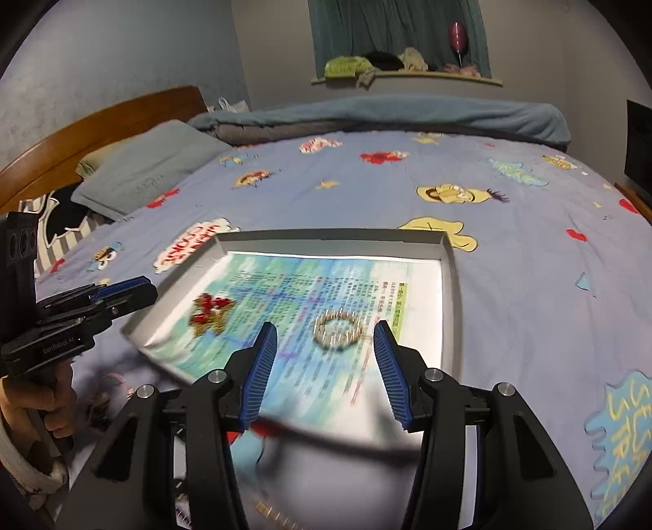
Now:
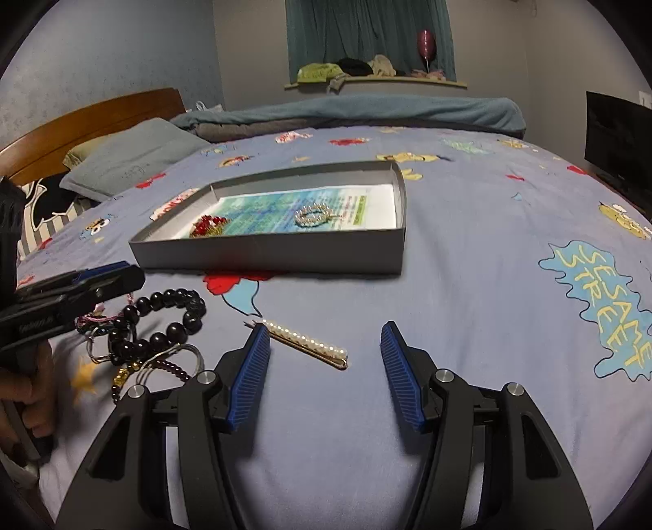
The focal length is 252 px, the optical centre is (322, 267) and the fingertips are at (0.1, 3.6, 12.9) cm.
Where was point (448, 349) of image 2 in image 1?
out of view
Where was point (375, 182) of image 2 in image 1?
[418, 255]
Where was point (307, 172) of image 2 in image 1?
[332, 237]
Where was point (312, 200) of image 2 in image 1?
[337, 284]
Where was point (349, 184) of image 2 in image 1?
[384, 255]
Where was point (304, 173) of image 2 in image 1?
[328, 238]
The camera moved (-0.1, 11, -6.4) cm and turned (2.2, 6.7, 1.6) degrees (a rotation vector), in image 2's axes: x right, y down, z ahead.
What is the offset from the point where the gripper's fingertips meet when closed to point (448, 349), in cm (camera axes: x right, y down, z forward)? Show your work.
Match in image 1: out of view, so can't triangulate
Depth by eye ≈ 11.4 cm
Right of the camera ≈ 6.5 cm
Down from the camera ≈ 4.2 cm
Offset = (right, down, depth) − fingertips = (6.5, 4.2, 11.4) − (0.1, 3.6, 12.9) = (6.4, 0.6, -1.5) cm
Would closing now pinch that exact spot? no
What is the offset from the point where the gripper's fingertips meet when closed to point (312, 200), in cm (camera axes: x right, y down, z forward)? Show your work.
Match in image 1: (337, 284)
Lens distortion: small
With the camera's turn undone = (337, 284) rotated by (-2.2, -6.7, -1.6) degrees = (308, 294)
Parallax in y = 294 − 200 = 94 px
Pixels from centre = 294 − 267 = 27 px
Depth = (focal length × move down − pixels from centre × move ahead) / parallax = (252 × 11 − 27 × (-6.4)) / 94 = (2772 − (-172.8)) / 94 = 2944.8 / 94 = 31.3 cm
Right of the camera ≈ -1.2 cm
Down from the camera ≈ -8.6 cm
Offset = (right, down, depth) − fingertips = (-1.2, -8.6, 31.3) − (0.1, 3.6, 12.9) = (-1.3, -12.2, 18.4) cm
Would closing now pinch that exact spot? no
